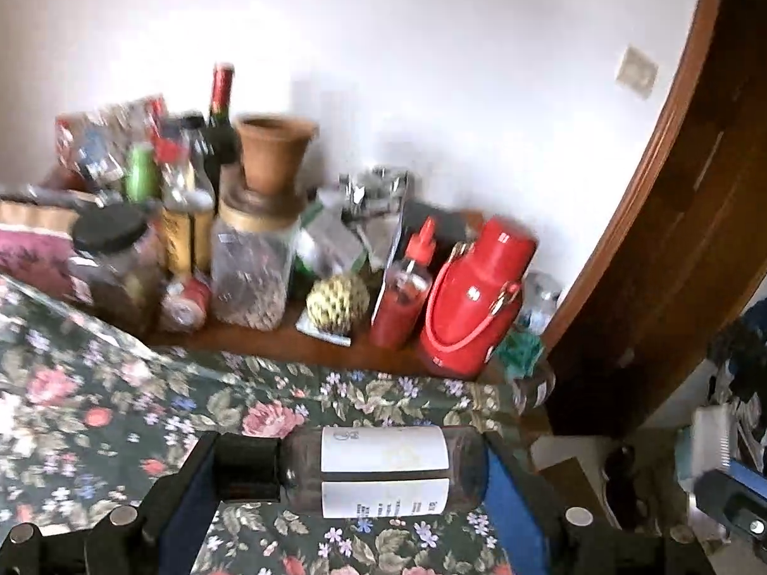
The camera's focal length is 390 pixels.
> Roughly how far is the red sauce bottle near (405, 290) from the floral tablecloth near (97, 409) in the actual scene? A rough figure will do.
0.37 meters
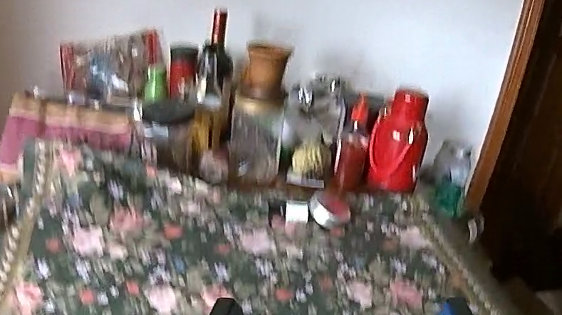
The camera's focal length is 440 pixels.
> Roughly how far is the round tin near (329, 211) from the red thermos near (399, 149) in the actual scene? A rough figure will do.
0.19 meters
